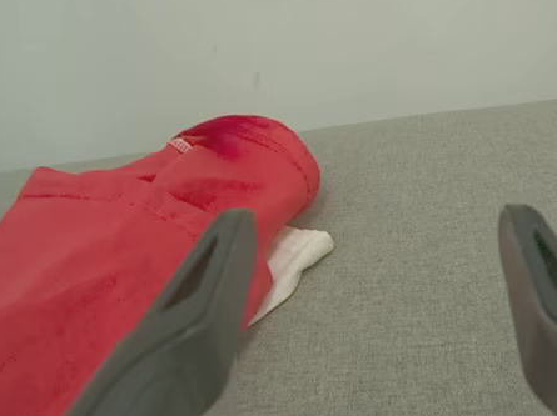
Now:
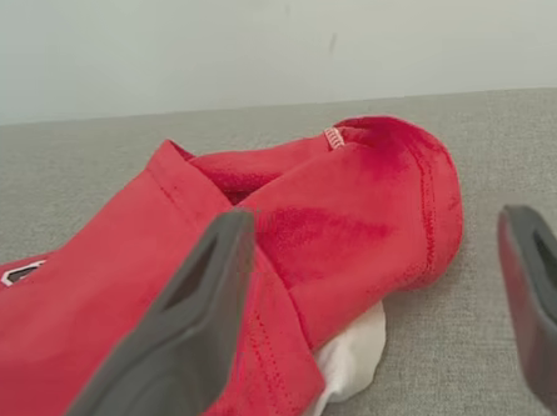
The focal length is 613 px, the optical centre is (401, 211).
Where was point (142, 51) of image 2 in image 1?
[63, 100]
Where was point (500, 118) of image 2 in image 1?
[412, 141]
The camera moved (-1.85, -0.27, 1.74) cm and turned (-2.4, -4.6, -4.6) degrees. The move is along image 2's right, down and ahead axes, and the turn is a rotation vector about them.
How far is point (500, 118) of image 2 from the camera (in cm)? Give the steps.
Match in image 1: (412, 141)
Lens distortion: small
With the camera's turn undone = (412, 141) rotated by (2.4, 4.6, 4.6) degrees = (468, 118)
Parallax in x = 468 - 500 = -32 px
Pixels from centre = 468 - 401 = 67 px
Depth = (focal length * move right - pixels from centre * move ahead) / parallax = (613 * (-1.85) - 67 * 1.74) / (-32) = (-1134.05 - 116.58) / (-32) = -1250.63 / (-32) = 39.1 cm
